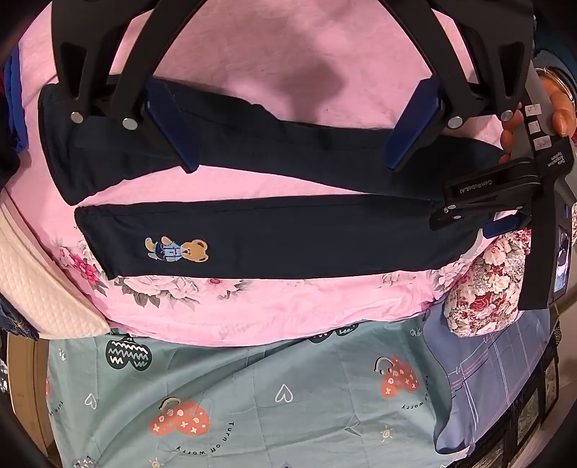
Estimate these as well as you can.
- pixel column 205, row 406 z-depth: 36.1 centimeters.
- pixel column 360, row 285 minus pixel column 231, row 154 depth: 23.7 centimeters.
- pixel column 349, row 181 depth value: 18.2 centimeters.
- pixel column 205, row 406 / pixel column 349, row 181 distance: 53.4 centimeters.
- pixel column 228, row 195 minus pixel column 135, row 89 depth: 16.4 centimeters.
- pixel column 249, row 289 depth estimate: 34.7 centimeters.
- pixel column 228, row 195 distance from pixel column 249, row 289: 18.8 centimeters.
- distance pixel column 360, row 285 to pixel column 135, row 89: 40.8 centimeters.
